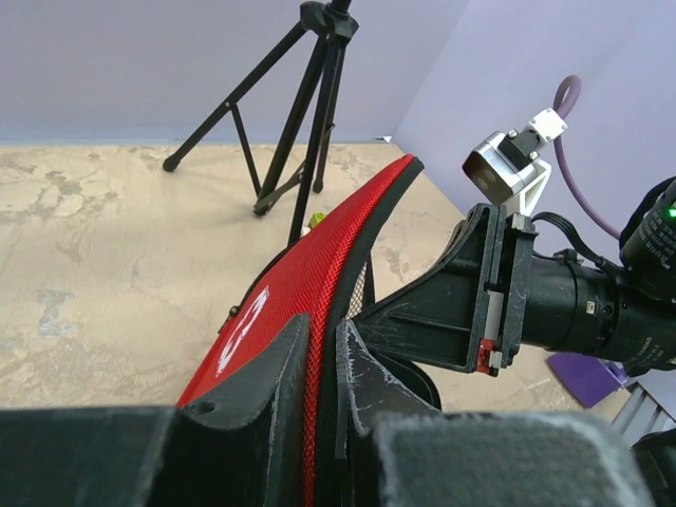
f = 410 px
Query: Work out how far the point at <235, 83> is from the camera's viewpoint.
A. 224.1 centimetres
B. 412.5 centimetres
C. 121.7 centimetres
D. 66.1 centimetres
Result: D. 66.1 centimetres
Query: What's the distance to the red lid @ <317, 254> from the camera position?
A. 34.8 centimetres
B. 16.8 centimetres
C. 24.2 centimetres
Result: B. 16.8 centimetres
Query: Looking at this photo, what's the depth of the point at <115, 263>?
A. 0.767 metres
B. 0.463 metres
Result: B. 0.463 metres
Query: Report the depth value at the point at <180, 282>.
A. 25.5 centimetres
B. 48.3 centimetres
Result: B. 48.3 centimetres
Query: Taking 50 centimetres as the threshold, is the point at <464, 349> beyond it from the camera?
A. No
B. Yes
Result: A. No
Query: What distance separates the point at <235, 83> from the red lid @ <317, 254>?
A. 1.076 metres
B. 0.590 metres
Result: B. 0.590 metres
